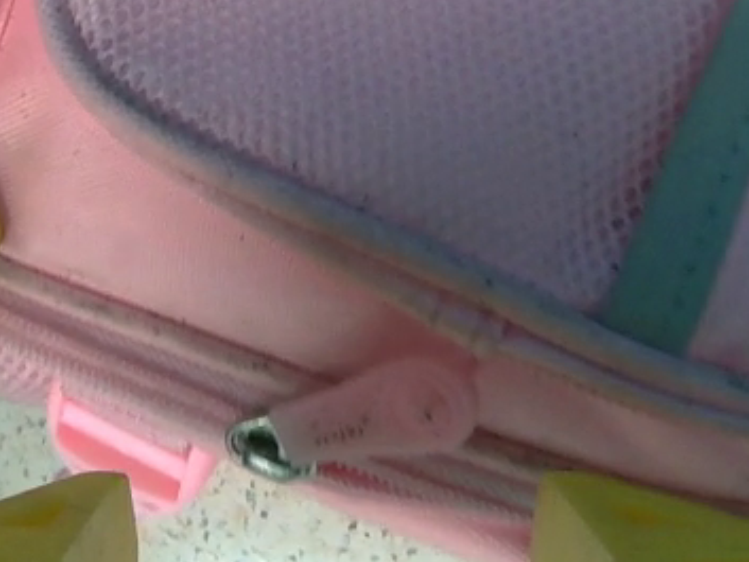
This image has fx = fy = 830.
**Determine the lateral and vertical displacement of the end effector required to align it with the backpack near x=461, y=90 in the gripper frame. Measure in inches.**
right 0.6 in and up 1.6 in

